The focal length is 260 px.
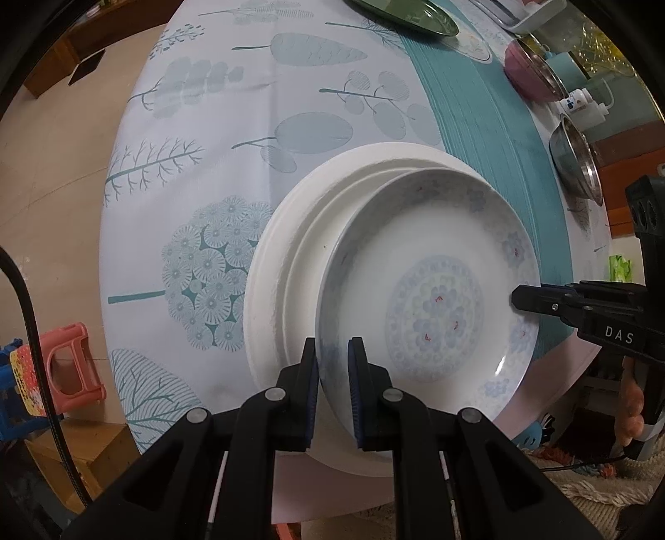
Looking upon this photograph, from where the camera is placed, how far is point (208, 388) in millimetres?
126

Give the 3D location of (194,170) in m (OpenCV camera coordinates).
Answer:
(-0.082, -0.067, 0.128)

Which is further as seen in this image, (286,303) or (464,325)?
(464,325)

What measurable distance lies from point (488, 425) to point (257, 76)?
237 mm

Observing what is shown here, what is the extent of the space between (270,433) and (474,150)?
9.91 inches

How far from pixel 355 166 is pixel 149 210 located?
12.4cm

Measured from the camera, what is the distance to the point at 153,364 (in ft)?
0.39

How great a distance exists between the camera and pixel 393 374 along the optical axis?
0.14 meters

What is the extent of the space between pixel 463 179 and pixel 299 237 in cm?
10.4

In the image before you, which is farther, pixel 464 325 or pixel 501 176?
pixel 501 176

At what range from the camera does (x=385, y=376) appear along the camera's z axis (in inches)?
3.59

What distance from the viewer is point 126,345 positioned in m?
0.11

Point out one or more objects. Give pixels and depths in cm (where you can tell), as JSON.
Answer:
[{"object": "white tray", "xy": [536, 20]}, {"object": "larger plain white plate", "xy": [274, 266], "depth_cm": 11.9}, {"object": "small patterned plate", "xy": [474, 43]}, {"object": "green plate", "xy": [407, 16]}, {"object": "pink bowl", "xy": [528, 70]}, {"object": "steel bowl", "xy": [577, 162]}]

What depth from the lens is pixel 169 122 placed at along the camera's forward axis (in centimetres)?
12.3

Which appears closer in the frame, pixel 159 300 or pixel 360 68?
pixel 159 300

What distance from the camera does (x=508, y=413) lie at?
0.611 feet

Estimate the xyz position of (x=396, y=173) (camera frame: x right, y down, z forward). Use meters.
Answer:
(0.040, -0.066, 0.142)

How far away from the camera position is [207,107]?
130 millimetres
